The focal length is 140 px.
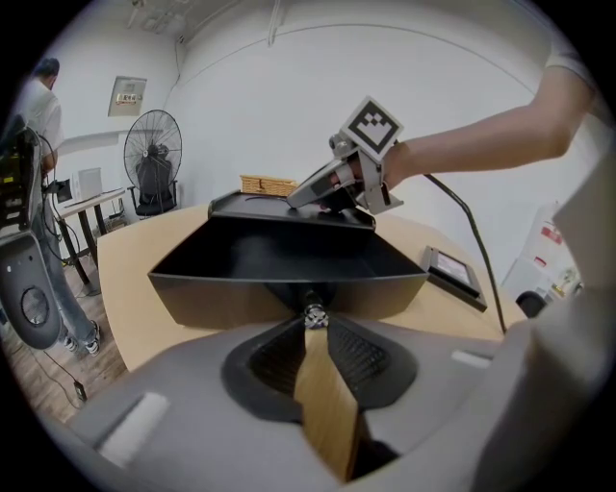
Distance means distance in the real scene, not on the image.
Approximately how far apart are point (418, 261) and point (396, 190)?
0.65 meters

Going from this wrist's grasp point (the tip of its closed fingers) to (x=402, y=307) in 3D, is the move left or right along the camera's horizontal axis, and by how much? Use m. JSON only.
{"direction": "right", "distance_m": 0.103}

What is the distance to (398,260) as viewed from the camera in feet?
0.55

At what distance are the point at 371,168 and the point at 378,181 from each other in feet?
0.07

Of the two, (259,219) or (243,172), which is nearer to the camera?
(259,219)

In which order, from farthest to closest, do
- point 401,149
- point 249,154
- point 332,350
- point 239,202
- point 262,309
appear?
point 249,154 → point 239,202 → point 401,149 → point 262,309 → point 332,350

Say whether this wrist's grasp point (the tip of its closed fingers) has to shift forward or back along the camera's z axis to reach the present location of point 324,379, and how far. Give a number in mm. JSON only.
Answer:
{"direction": "back", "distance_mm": 20}

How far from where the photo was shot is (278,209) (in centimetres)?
20.9

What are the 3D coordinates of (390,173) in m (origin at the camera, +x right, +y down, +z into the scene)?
(0.115, -0.103, 0.180)

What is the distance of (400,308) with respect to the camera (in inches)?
5.88

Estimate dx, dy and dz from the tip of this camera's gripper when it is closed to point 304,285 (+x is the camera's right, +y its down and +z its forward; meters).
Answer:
(-0.012, -0.020, 0.004)

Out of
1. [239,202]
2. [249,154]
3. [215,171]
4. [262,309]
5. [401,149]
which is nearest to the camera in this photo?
[262,309]

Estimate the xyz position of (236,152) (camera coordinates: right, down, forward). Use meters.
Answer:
(-0.624, -0.790, 1.030)

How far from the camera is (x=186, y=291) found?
0.10 m

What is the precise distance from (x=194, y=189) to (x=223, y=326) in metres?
1.95

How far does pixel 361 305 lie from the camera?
13.3 centimetres

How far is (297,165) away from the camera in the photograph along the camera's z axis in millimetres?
907

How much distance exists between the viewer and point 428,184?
0.67 metres

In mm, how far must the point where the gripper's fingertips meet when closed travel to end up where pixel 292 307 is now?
27

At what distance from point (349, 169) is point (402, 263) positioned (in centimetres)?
13.9

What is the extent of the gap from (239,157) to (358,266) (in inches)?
51.73

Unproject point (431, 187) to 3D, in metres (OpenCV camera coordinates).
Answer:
(0.707, -0.334, 0.666)

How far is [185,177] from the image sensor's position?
139.8cm

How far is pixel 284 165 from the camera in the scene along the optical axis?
938mm

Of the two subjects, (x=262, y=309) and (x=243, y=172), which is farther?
(x=243, y=172)

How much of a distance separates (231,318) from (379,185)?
0.24 meters

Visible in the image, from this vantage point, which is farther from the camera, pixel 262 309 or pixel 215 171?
pixel 215 171
